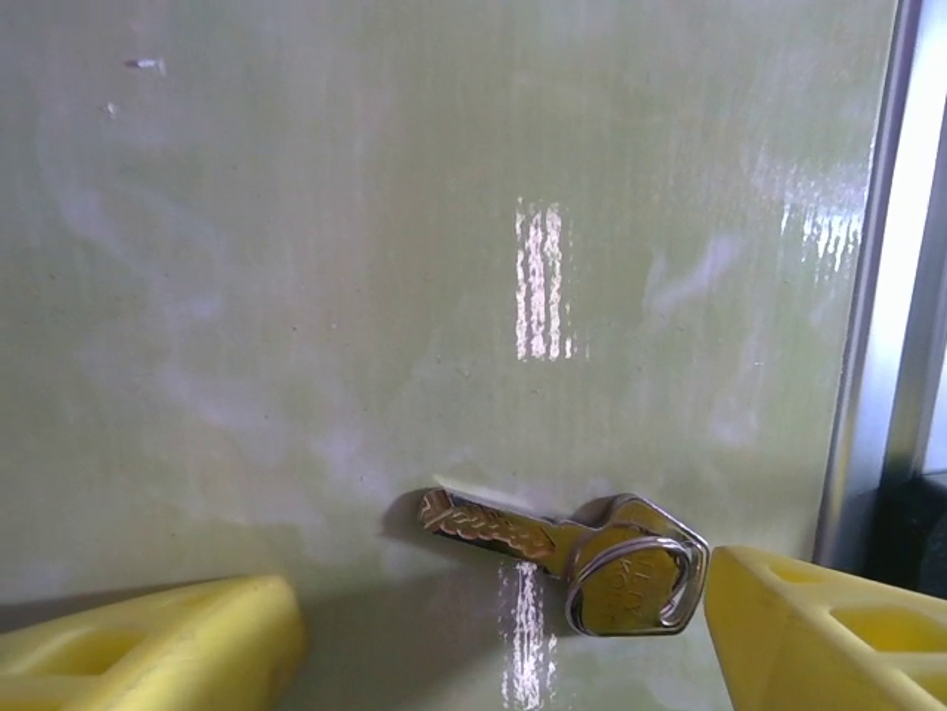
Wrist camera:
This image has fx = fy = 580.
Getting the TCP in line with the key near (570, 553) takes 0.013 m to the right and 0.004 m up.
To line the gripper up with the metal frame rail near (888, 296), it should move 0.072 m to the right and 0.039 m up.
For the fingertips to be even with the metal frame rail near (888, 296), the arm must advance 0.029 m.
